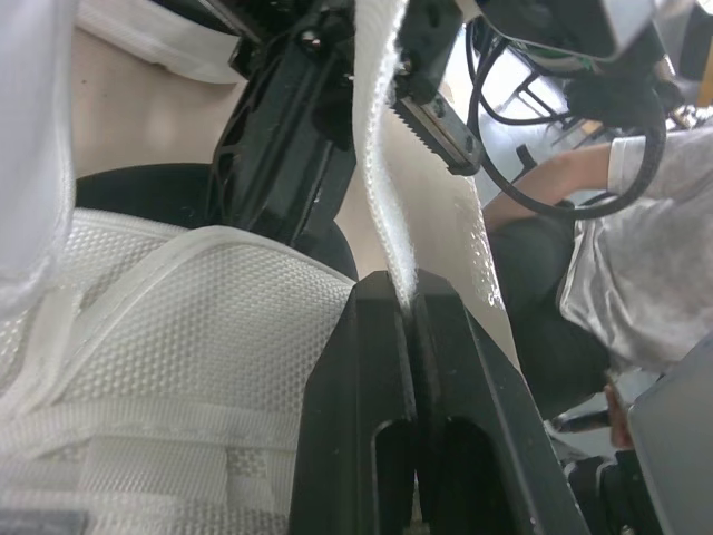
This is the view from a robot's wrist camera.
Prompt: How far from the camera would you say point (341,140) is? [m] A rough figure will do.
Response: ~0.11 m

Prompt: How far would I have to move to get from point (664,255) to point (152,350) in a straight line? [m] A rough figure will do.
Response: ~0.94 m

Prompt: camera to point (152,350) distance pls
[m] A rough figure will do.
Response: ~0.08 m

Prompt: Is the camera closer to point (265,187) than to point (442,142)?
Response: Yes

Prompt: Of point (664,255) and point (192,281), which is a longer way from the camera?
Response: Point (664,255)

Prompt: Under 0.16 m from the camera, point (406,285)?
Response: Yes

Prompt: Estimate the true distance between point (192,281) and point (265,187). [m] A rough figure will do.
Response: ~0.03 m

